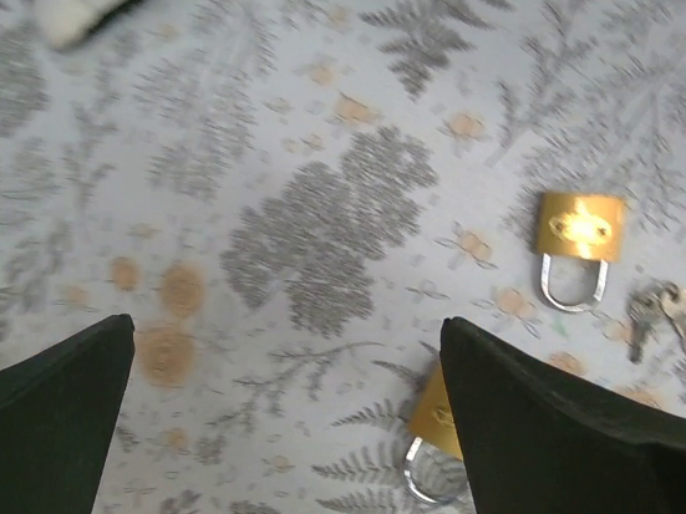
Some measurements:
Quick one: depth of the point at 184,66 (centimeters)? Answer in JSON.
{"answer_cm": 30.2}

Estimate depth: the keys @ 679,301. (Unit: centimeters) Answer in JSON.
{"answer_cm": 27.0}

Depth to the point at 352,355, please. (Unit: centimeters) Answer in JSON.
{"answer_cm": 29.6}

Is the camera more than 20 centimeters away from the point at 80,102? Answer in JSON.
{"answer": true}

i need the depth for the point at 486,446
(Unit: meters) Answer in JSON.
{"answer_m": 0.118}

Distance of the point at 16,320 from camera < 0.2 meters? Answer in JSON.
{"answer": false}

